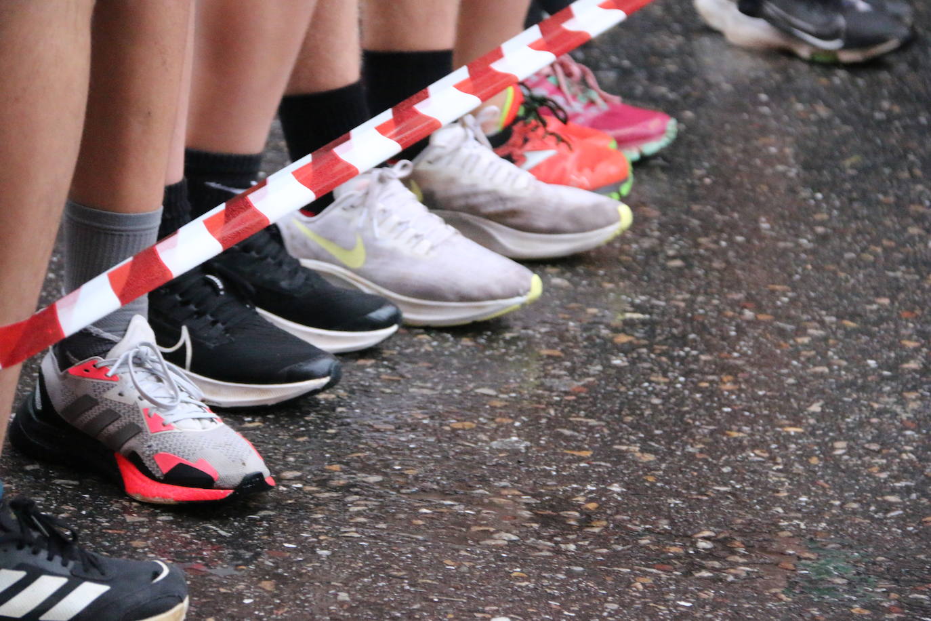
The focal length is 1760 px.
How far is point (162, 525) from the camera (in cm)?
145.7
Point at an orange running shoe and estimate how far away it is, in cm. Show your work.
Pixel: (559, 148)
Edges: (488, 111), (631, 184)
Size in pixels = sqrt((631 - 488)^2 + (184 - 111)^2) = 161 px
True size ≈ 19.5 cm
Distance = focal length * true size / size in pixels = 1760 * 19.5 / 161 = 213.2 cm
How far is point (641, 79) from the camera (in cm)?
271.2
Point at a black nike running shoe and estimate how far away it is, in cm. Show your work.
Pixel: (298, 289)
Edges: (190, 196), (376, 343)
Size in pixels = sqrt((376 - 190)^2 + (343 - 196)^2) = 237 px
True size ≈ 23.3 cm
Distance = focal length * true size / size in pixels = 1760 * 23.3 / 237 = 173.0 cm
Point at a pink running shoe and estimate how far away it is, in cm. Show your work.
Pixel: (604, 108)
Edges: (540, 71), (665, 145)
Size in pixels = sqrt((665 - 540)^2 + (145 - 71)^2) = 145 px
True size ≈ 19.3 cm
Distance = focal length * true size / size in pixels = 1760 * 19.3 / 145 = 234.3 cm
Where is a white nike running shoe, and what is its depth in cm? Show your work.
Pixel: (406, 254)
Edges: (296, 213), (527, 303)
Size in pixels = sqrt((527 - 296)^2 + (303 - 213)^2) = 248 px
True size ≈ 25.7 cm
Distance = focal length * true size / size in pixels = 1760 * 25.7 / 248 = 182.4 cm
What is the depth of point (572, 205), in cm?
197.4
